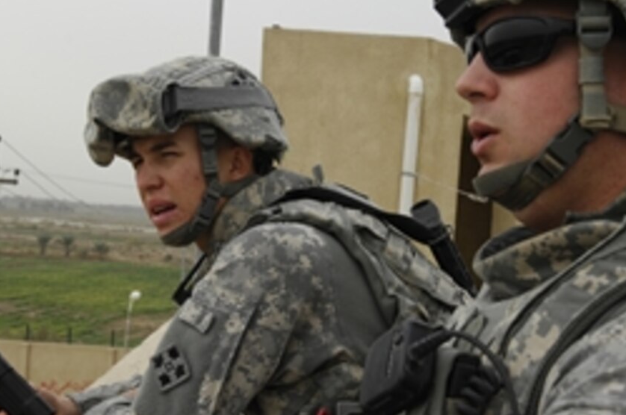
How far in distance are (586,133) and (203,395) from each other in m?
1.42

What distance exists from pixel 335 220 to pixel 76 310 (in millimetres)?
53841

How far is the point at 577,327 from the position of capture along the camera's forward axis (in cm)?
135

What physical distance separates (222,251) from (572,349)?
164cm

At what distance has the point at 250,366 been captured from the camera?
8.85ft

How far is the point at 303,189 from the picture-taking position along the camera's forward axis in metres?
3.03

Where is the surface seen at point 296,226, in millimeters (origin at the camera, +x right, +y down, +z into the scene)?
(-47, 53, 2845)

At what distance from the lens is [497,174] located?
1638 mm

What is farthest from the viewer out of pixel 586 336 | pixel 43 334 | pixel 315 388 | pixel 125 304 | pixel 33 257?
pixel 33 257

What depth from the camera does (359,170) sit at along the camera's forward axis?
7.51m

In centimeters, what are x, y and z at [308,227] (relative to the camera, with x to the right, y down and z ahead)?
(-1, 6, 286)

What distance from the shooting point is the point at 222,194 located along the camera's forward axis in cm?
335

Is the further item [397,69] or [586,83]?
[397,69]

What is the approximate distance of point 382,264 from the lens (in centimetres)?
286

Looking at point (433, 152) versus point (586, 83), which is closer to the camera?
point (586, 83)

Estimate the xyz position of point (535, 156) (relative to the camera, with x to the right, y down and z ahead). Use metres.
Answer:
(0.35, -0.08, 1.61)

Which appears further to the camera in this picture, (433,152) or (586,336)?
(433,152)

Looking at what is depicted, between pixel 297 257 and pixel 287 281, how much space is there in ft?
0.24

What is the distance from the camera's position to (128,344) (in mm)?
36978

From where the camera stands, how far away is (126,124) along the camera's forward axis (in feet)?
10.8

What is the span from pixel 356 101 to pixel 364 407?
6061 millimetres

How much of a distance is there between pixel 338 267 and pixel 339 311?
121mm

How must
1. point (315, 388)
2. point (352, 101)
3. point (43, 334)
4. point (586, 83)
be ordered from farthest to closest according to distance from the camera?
point (43, 334), point (352, 101), point (315, 388), point (586, 83)
